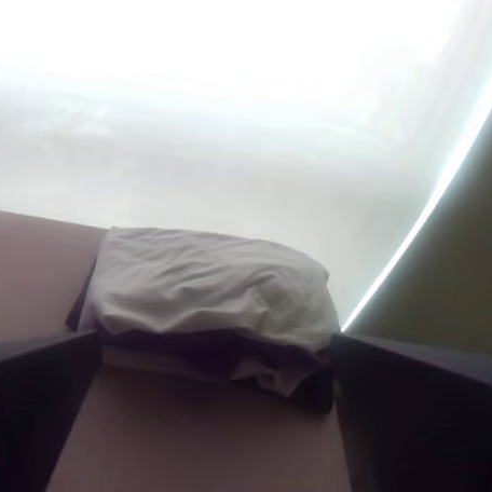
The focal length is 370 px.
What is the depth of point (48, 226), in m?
0.55
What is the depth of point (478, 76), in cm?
52.9
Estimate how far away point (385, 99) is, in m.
0.57
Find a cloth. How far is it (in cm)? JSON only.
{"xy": [208, 304], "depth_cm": 37.9}
